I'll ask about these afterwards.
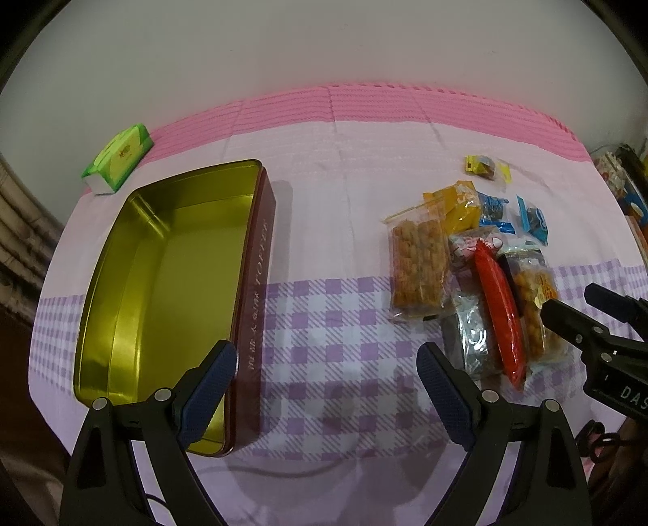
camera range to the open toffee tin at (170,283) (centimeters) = 21.1
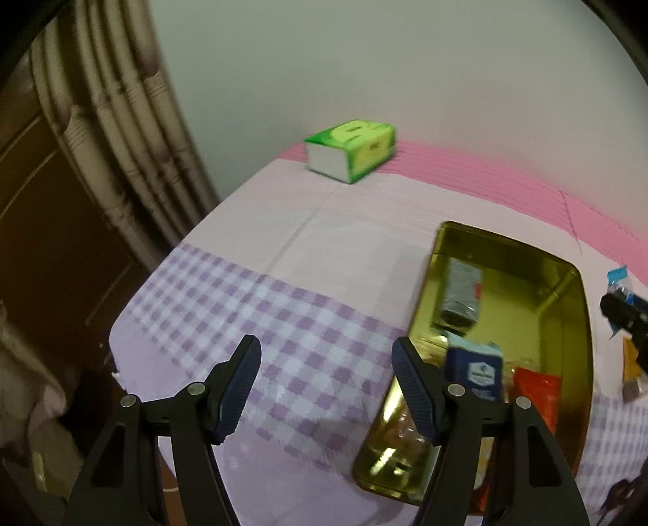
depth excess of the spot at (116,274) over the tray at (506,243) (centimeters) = 55.9
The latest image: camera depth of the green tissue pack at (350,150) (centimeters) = 32.3
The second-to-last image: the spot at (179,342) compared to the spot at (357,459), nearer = spot at (357,459)
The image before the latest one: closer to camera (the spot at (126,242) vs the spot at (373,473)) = spot at (373,473)
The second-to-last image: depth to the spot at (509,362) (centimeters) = 12.2
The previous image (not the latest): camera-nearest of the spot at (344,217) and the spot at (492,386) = spot at (492,386)
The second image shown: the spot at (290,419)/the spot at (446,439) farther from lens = spot at (290,419)
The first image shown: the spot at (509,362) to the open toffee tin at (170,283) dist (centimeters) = 29.0
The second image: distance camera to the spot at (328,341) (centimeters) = 20.9
